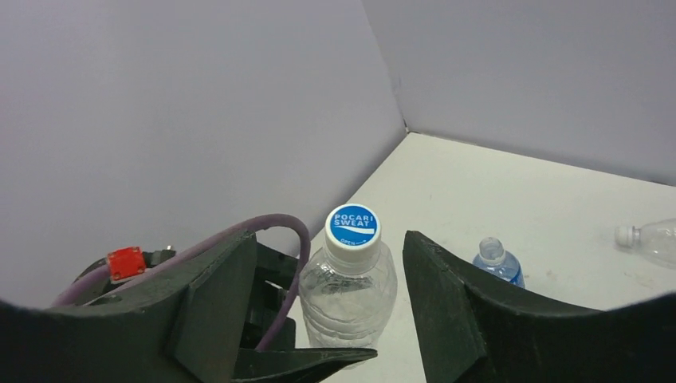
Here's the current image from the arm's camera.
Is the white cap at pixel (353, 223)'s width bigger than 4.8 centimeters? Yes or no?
No.

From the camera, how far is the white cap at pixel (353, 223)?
179 millimeters.

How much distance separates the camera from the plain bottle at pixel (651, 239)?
528 millimeters.

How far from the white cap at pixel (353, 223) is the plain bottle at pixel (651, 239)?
596 millimeters.

